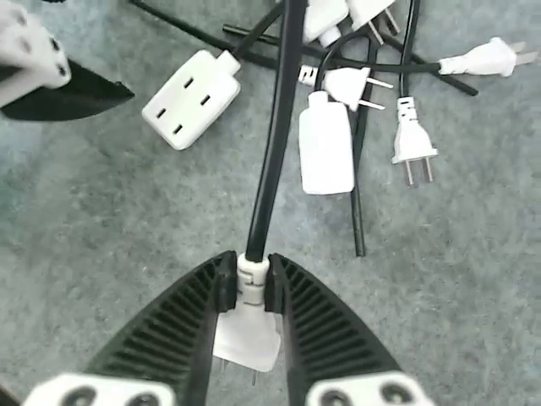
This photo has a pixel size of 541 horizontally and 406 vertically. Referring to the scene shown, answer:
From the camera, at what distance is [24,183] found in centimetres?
22.9

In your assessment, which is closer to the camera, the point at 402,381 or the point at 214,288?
the point at 402,381

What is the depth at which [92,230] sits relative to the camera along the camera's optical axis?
0.769 ft

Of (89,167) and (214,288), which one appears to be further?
(89,167)

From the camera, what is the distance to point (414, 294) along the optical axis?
10.11 inches

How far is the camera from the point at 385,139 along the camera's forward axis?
0.24 m

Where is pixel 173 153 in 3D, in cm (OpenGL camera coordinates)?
(-5.7, 2.8, -23.3)

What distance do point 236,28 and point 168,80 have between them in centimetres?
5.0

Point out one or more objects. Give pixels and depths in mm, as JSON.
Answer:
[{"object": "white two-prong plug", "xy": [246, 332], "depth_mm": 132}, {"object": "white outlet block", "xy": [190, 101], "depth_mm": 206}, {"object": "grey table", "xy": [102, 220], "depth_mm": 234}, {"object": "loose plug", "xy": [413, 146], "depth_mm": 231}]

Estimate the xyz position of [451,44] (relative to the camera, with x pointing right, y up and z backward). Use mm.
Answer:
(114, 96, -238)

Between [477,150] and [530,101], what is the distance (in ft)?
0.15

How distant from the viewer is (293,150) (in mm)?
239

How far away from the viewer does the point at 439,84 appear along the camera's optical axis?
240 mm

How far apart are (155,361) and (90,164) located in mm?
177

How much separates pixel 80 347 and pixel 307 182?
17.6 cm

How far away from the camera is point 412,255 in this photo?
254 millimetres

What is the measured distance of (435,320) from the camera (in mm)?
260

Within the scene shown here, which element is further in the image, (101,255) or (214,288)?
(101,255)
